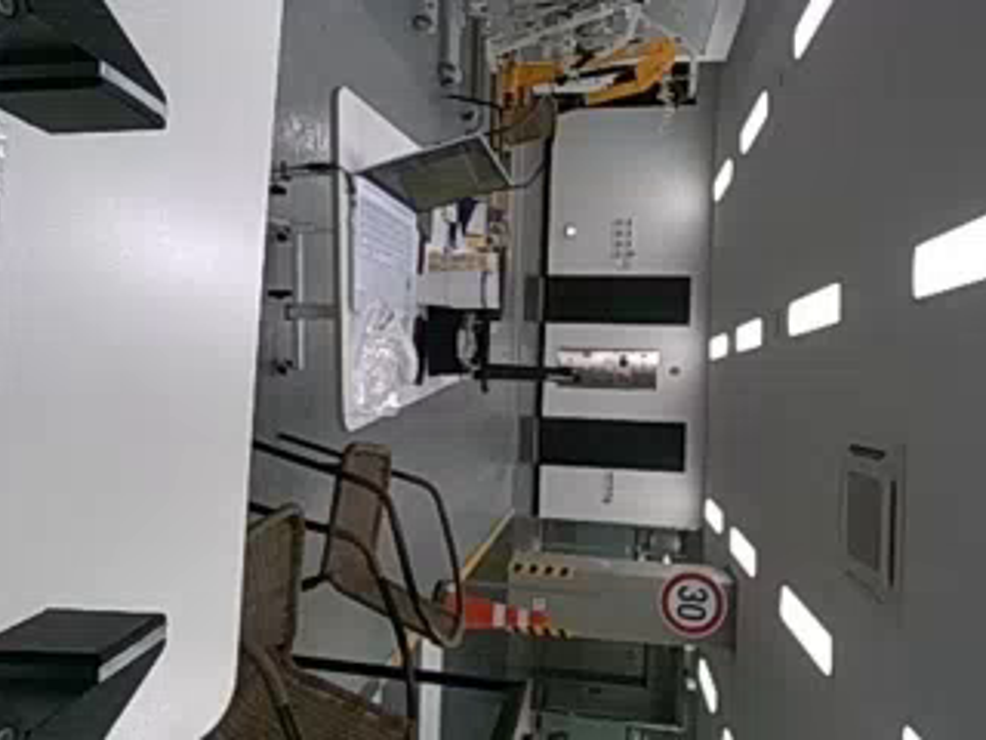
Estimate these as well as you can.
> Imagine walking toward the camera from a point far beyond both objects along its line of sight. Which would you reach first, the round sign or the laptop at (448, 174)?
the round sign
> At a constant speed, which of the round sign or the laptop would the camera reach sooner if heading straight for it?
the laptop
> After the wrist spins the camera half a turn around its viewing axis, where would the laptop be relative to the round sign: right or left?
right
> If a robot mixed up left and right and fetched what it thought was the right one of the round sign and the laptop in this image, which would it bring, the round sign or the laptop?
the laptop
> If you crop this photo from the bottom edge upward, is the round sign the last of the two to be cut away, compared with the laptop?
no
